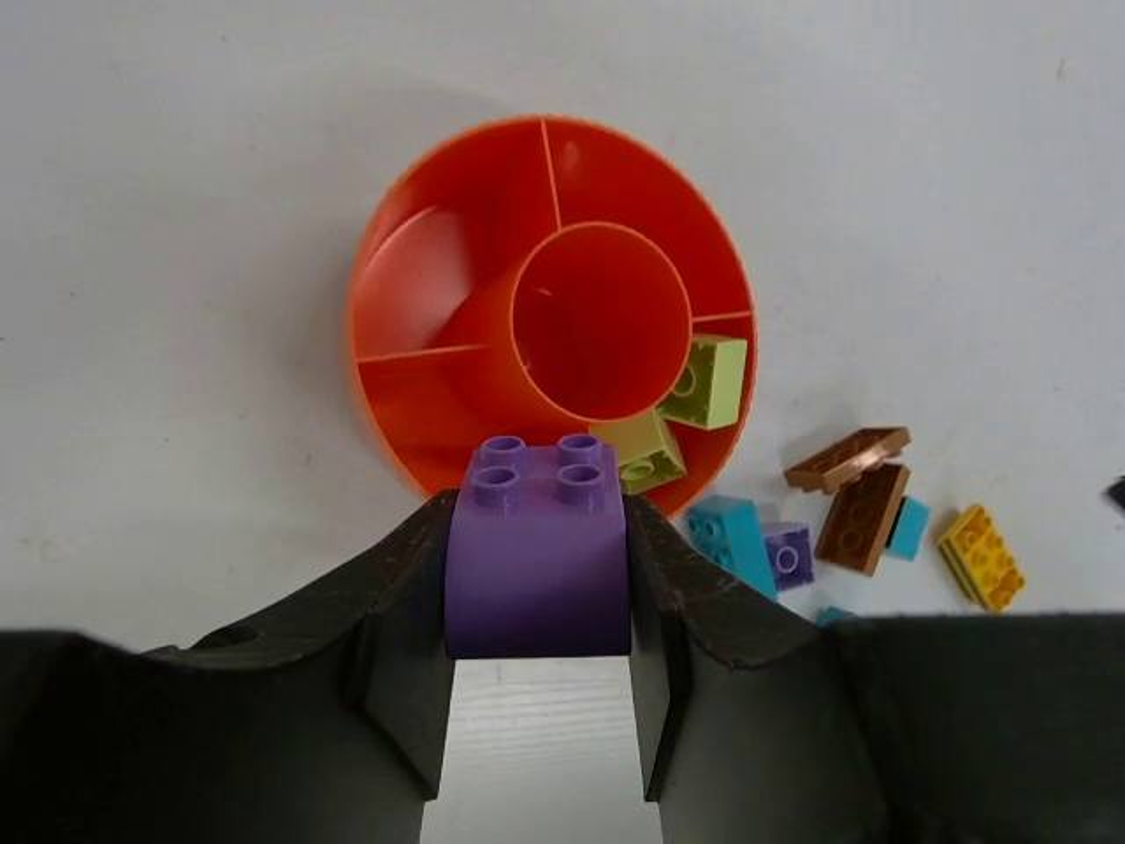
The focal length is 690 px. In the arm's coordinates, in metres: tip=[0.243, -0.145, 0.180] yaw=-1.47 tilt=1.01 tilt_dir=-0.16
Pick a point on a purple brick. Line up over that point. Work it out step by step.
Purple brick: pixel (537, 563)
Spot straight below the gripper: (540, 506)
Error right in the image: about -0.011 m
Error up in the image: about -0.009 m
Image right, in the arm's axes = (cos(yaw), sin(yaw)) = (cos(-1.47), sin(-1.47)) = (0.101, -0.995)
Image up, in the arm's axes = (-sin(yaw), cos(yaw)) = (0.995, 0.101)
Move = error right * image right + error up * image up = -0.011 * (0.101, -0.995) + (-0.009) * (0.995, 0.101) = (-0.010, 0.010) m
Target = tip + move = (0.243, -0.145) + (-0.010, 0.010) = (0.233, -0.135) m
Distance to move = sqrt((-0.010)^2 + 0.010^2) = 0.014 m
Lined up before moving (within 0.02 m)? 0.014 < 0.02, so yes
